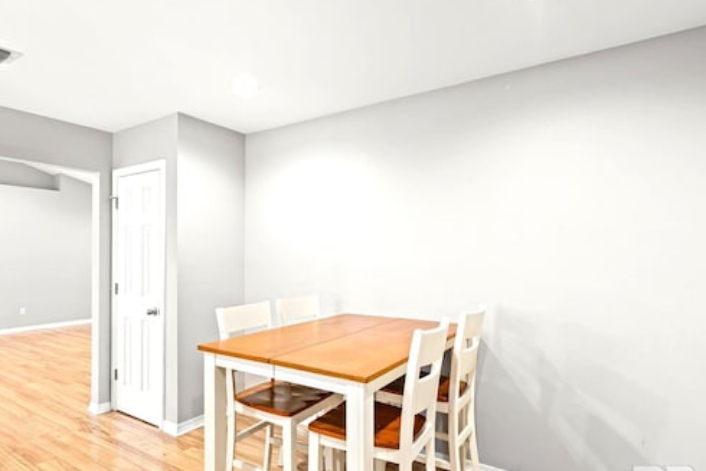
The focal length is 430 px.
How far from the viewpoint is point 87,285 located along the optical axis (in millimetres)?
7639

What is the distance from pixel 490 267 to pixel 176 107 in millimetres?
2544

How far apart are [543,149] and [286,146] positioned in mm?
2043

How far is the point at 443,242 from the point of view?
2974mm

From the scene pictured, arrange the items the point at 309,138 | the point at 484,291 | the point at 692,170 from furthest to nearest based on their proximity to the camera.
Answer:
the point at 309,138, the point at 484,291, the point at 692,170

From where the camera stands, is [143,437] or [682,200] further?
[143,437]

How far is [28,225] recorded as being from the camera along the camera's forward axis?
22.6 feet

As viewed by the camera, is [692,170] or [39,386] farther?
[39,386]

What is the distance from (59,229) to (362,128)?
667cm

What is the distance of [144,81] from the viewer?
2.74m

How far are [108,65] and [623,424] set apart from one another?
3.53m

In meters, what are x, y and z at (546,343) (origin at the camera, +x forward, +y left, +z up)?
(2.61, -1.12, -0.63)

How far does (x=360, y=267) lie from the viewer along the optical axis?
10.9 feet

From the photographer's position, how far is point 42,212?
7.10 meters

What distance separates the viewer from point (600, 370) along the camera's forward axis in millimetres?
2469

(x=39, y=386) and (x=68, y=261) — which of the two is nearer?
(x=39, y=386)

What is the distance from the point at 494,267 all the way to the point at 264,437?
2.11 metres

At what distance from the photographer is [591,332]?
2502 millimetres

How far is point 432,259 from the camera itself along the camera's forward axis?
3003mm

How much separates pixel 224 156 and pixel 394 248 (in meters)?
1.75

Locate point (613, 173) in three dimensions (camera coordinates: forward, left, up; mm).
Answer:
(2494, -1397, 332)

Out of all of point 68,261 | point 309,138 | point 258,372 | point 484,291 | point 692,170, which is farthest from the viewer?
point 68,261

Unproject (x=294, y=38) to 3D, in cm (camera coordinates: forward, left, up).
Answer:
(230, 32, 104)
